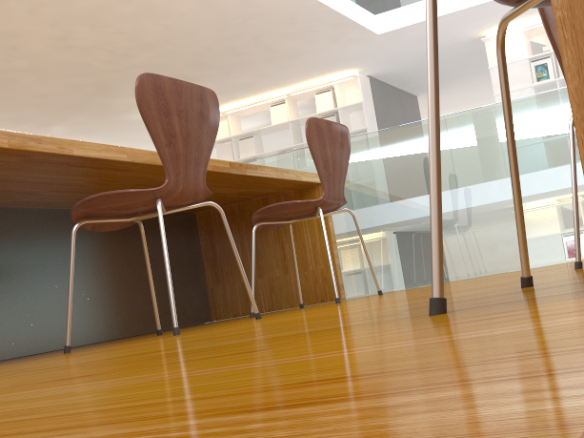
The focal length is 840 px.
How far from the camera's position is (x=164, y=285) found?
13.1 feet

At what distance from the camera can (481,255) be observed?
12.5 ft

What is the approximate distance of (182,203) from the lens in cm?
242

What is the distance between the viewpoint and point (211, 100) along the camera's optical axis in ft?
8.25

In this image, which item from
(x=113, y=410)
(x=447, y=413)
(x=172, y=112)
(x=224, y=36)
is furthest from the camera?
(x=224, y=36)

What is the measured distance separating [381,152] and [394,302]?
2.47m

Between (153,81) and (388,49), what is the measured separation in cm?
794

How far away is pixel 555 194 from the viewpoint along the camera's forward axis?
3.68m

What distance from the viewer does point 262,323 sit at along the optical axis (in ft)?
6.10

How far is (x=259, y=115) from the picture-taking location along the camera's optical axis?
12355 mm

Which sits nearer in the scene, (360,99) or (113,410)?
(113,410)

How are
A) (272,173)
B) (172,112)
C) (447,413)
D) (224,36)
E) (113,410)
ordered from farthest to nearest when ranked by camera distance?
(224,36), (272,173), (172,112), (113,410), (447,413)

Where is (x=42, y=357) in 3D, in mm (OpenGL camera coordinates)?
(-667, -371, -2317)

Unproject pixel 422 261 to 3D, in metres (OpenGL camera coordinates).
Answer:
(0.61, -0.20, -3.92)

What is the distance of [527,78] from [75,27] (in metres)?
4.99

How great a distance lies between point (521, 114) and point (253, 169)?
49.5 inches

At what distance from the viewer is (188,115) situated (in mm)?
2382

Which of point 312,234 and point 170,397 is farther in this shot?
point 312,234

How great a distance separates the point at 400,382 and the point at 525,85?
9.88m

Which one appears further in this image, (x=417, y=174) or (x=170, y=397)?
(x=417, y=174)

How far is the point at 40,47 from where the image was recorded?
862cm

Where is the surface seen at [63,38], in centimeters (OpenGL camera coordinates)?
(-222, 175, -846)

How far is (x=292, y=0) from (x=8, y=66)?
10.1 feet
